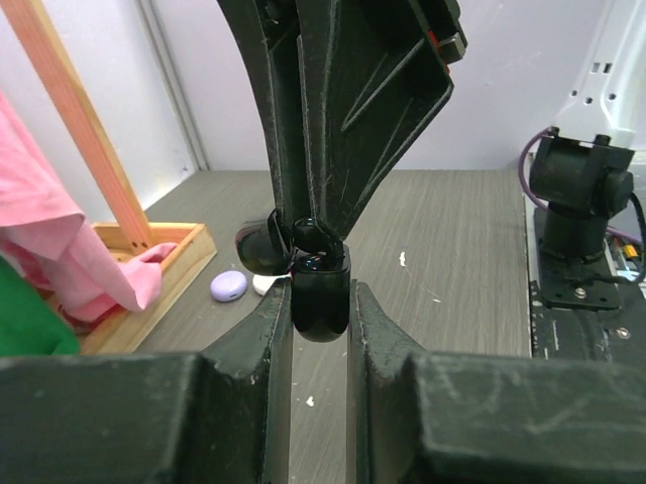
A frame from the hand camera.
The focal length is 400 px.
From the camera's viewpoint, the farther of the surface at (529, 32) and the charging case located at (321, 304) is the surface at (529, 32).
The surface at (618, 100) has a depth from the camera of 35.9 cm.
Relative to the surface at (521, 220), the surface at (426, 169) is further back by 18.7 cm.
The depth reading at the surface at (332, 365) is 40.5 cm.
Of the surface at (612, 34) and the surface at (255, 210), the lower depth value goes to the surface at (612, 34).
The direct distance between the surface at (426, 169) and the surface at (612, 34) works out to 40.1 cm.
